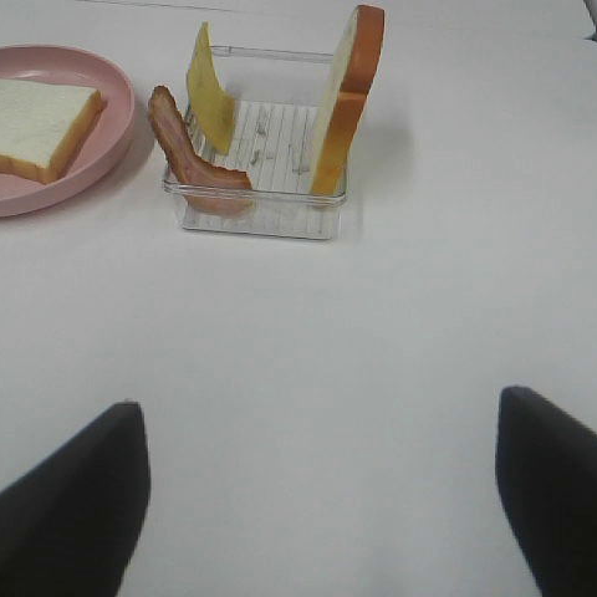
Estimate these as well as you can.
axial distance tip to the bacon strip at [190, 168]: 0.36 m.
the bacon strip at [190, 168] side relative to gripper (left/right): Left.
